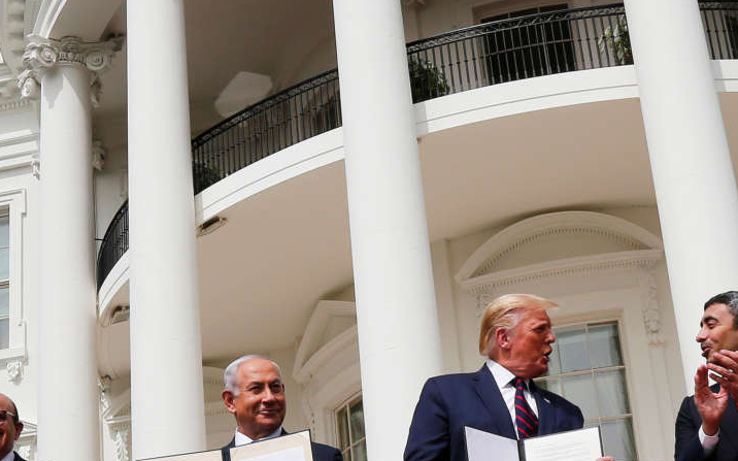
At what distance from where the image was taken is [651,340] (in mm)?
14791

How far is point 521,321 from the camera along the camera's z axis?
5162 millimetres

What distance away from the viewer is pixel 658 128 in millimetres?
11301

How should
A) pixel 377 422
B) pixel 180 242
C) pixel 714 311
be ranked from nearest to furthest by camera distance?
pixel 714 311 → pixel 377 422 → pixel 180 242

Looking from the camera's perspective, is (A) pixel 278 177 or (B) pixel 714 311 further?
(A) pixel 278 177

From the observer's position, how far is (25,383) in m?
18.6

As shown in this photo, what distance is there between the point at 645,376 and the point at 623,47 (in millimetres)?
3701

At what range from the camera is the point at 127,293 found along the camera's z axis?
1566 cm

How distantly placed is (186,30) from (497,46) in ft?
15.2

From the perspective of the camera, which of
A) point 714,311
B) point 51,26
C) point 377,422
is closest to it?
point 714,311

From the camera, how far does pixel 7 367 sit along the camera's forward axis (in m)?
18.7

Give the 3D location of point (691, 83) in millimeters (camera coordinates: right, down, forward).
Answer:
(2825, -1295, 11363)

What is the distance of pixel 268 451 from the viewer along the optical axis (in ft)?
16.4

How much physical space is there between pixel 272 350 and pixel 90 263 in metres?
3.12

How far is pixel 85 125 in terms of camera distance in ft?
54.5

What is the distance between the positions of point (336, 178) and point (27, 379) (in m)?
7.00

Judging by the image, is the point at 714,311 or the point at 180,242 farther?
the point at 180,242

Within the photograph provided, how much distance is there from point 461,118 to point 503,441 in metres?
8.62

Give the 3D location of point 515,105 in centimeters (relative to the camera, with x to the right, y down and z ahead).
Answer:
(146, -124, 1297)

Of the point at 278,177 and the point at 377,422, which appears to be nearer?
the point at 377,422

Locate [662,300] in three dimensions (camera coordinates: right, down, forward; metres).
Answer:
(3.39, 0.81, 15.02)

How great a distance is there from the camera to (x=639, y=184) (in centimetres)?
1489

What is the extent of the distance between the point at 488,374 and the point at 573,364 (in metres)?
9.95
